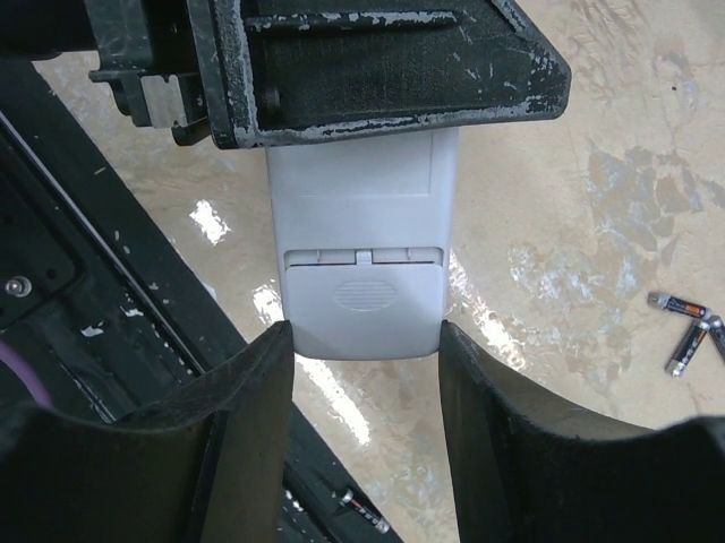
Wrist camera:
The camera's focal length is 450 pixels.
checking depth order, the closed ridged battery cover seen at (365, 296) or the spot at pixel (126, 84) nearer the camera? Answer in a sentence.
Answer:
The spot at pixel (126, 84) is nearer.
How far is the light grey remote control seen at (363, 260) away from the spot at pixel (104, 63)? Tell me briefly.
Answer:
About 3 inches apart.
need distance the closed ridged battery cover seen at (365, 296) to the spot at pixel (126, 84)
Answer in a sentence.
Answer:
It comes to 3 inches.
